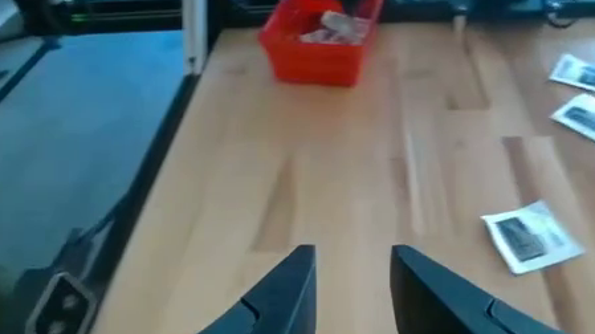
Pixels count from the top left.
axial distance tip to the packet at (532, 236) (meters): 0.197
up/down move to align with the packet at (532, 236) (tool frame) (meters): 0.093 down
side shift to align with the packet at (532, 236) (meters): 0.152 to the right
